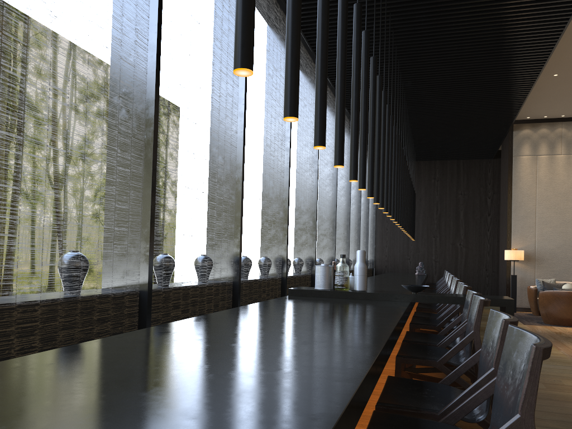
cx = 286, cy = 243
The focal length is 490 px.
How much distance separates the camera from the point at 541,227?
10628 millimetres

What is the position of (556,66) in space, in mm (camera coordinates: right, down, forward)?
(4305, -2816, 7865)

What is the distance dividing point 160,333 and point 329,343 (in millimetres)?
697

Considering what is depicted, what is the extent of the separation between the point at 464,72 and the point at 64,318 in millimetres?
7041

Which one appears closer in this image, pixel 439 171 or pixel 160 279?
pixel 160 279

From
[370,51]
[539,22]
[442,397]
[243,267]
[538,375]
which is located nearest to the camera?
[538,375]

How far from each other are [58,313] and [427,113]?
8740 millimetres

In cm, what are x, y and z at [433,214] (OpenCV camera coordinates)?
(423, -85, 1417)

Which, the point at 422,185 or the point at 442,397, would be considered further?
the point at 422,185

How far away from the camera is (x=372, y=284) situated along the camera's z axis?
21.6ft

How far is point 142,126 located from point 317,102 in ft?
4.20

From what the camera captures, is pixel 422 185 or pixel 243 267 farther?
pixel 422 185

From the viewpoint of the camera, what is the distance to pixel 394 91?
27.9 feet

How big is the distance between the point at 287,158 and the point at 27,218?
405 cm

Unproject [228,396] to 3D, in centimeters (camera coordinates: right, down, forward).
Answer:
(-13, 35, 115)

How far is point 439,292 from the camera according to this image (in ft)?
27.3

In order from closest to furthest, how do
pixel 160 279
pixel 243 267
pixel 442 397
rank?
pixel 442 397, pixel 160 279, pixel 243 267

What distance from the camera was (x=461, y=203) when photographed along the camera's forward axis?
13960 mm

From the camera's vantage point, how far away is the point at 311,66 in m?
7.22

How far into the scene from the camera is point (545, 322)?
8.59m

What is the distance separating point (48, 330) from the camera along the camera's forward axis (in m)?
2.39

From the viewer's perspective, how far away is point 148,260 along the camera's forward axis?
10.2ft

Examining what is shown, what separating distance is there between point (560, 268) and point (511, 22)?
637 cm
